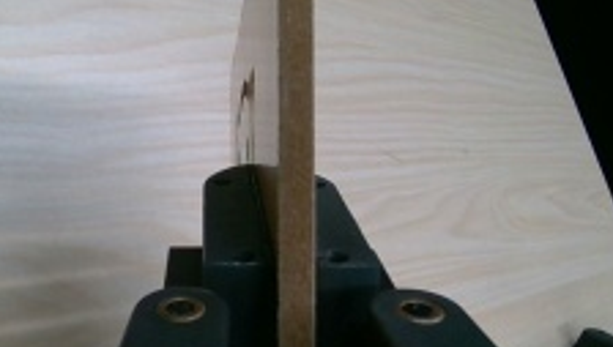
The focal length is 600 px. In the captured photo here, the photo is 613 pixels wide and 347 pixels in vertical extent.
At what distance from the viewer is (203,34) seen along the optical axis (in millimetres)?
310

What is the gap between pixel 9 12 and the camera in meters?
0.23

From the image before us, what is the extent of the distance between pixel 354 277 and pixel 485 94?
18.32 inches

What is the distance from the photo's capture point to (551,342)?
45.2cm

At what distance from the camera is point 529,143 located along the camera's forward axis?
0.55 meters

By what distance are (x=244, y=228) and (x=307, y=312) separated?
0.96 inches

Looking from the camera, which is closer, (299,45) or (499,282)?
(299,45)

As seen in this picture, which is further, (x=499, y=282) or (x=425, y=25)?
(x=425, y=25)

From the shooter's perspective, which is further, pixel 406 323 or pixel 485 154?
pixel 485 154

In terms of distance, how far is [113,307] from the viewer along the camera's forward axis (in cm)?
22.2

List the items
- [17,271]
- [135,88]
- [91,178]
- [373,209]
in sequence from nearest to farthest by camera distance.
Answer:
[17,271] < [91,178] < [135,88] < [373,209]

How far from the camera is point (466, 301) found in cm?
39.4

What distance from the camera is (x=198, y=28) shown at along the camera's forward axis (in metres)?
0.31

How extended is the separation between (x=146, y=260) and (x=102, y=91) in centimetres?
7.7

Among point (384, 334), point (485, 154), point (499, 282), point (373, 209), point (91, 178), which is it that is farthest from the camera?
point (485, 154)

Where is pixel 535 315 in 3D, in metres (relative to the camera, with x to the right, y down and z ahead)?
(0.160, 0.102, 0.449)

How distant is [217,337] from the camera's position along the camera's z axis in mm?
68

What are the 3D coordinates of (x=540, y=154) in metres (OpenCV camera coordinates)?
(0.200, -0.016, 0.552)

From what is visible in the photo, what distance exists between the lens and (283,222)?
74 millimetres

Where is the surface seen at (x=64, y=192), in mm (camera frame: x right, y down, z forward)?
(-96, 7, 224)

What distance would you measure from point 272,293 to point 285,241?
1.2 centimetres

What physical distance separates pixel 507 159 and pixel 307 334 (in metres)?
0.46
